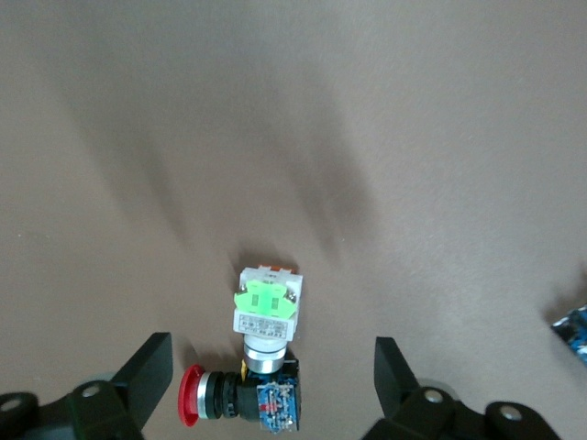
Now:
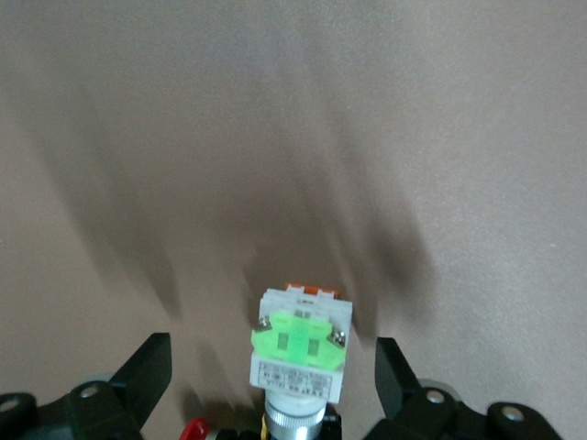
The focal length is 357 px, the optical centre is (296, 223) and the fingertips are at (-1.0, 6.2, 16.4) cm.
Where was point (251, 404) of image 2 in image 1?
[234, 353]
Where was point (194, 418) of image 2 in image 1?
[192, 365]
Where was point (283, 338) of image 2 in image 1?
[255, 298]
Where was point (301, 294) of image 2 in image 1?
[268, 271]
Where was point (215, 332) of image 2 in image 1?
[208, 300]
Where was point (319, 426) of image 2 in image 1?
[281, 361]
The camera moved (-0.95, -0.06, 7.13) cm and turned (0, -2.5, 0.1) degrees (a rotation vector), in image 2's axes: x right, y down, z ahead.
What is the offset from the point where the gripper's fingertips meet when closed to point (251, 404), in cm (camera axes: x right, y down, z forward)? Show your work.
Same point in image 1: (234, 353)
Lens distortion: small
With the camera's turn undone = (234, 353) rotated by (0, 2.5, -0.1) degrees = (250, 352)
Parallax in y = 352 − 404 = -52 px
Pixels from centre = 352 − 223 = 129 px
Depth = (focal length × move down − pixels from centre × move ahead) ÷ parallax = (357 × (-0.06) − 129 × 7.13) ÷ (-52) = (-21.42 − 919.77) ÷ (-52) = -941.19 ÷ (-52) = 18.1 cm
Right of the camera = (x − centre x) × depth ÷ focal length = (251 − 296) × 18.1 ÷ 357 = -2.3 cm
Down from the camera = (y − centre y) × depth ÷ focal length = (404 − 223) × 18.1 ÷ 357 = 9.2 cm
Offset = (right, down, depth) − fingertips = (-2.3, 9.2, 18.1) − (-1.0, 6.2, 16.4) = (-1.3, 3.0, 1.7) cm
Between the fingers? no
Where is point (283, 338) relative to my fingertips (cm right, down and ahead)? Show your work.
Same point in image 1: (255, 298)
Lens distortion: small
With the camera's turn undone = (255, 298) rotated by (0, 2.5, -0.1) degrees = (271, 298)
Parallax in y = 298 − 338 = -40 px
Pixels from centre = 298 − 223 = 75 px
Depth = (focal length × move down − pixels from centre × move ahead) ÷ parallax = (357 × (-0.06) − 75 × 7.13) ÷ (-40) = (-21.42 − 534.75) ÷ (-40) = -556.17 ÷ (-40) = 13.9 cm
Right of the camera = (x − centre x) × depth ÷ focal length = (283 − 296) × 13.9 ÷ 357 = -0.5 cm
Down from the camera = (y − centre y) × depth ÷ focal length = (338 − 223) × 13.9 ÷ 357 = 4.5 cm
Offset = (right, down, depth) − fingertips = (-0.5, 4.5, 13.9) − (-1.0, 6.2, 16.4) = (0.5, -1.7, -2.5) cm
Between the fingers? no
